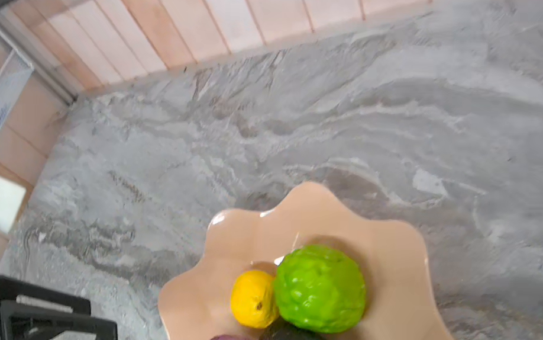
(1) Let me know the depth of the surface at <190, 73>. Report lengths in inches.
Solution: 26.9 inches.
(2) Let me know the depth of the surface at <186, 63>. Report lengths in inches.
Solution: 28.9 inches.
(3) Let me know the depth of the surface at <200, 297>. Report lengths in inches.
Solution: 15.6 inches.
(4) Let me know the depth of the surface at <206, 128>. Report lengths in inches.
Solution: 23.3 inches.
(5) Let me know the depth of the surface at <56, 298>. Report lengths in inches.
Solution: 11.2 inches.
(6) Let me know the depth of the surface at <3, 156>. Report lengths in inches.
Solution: 28.9 inches.
